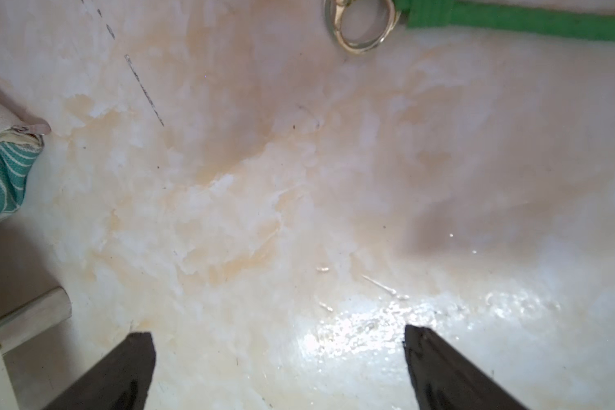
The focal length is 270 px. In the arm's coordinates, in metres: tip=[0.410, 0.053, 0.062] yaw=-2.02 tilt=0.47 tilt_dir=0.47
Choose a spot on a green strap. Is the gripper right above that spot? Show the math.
Green strap: at (425, 0)
Going straight down, the gripper lands at: (316, 283)
Error right in the image: about 0.039 m
Error up in the image: about 0.113 m
Image right, in the arm's axes = (cos(yaw), sin(yaw)) = (cos(-2.02), sin(-2.02)) = (-0.434, -0.901)
Image up, in the arm's axes = (-sin(yaw), cos(yaw)) = (0.901, -0.434)
Move = error right * image right + error up * image up = 0.039 * (-0.434, -0.901) + 0.113 * (0.901, -0.434) = (0.085, -0.084) m
Target = tip + move = (0.410, 0.053) + (0.085, -0.084) = (0.495, -0.031) m
Length of the move = sqrt(0.085^2 + (-0.084)^2) = 0.120 m
Lined up (within 0.02 m)? 0.120 >= 0.02, so no
